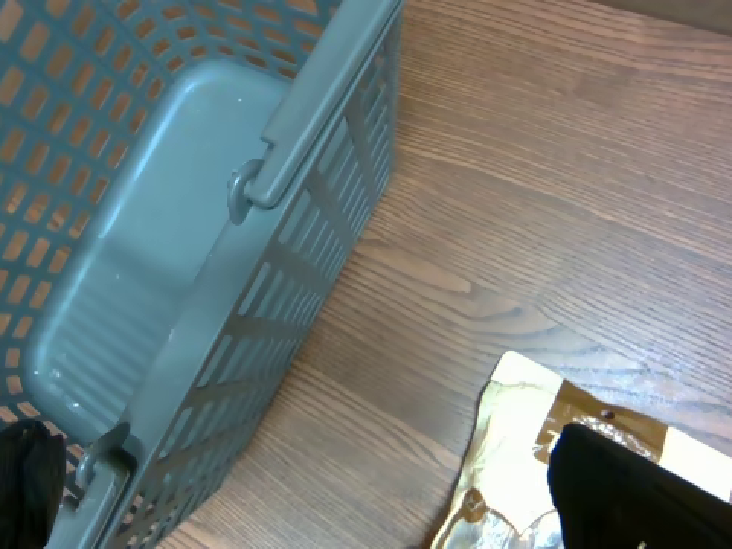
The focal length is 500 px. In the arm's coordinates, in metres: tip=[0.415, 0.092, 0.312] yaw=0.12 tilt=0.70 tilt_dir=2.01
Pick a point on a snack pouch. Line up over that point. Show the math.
Snack pouch: at (513, 443)
Going straight down, the gripper lands at: (394, 395)
Offset right in the image ≈ 0.082 m
Offset up in the image ≈ -0.031 m
Image right, in the arm's axes = (cos(yaw), sin(yaw)) = (cos(0.12), sin(0.12)) = (0.993, 0.120)
Image up, in the arm's axes = (-sin(yaw), cos(yaw)) = (-0.120, 0.993)
Move = offset right · image right + offset up · image up = 0.082 · (0.993, 0.120) + (-0.031) · (-0.120, 0.993) = (0.085, -0.021) m
Goal = tip + move = (0.415, 0.092) + (0.085, -0.021) = (0.500, 0.071) m
Distance to move = √(0.085² + (-0.021)²) = 0.088 m
Lined up to begin with (within 0.02 m)? 0.088 ≥ 0.02, so no
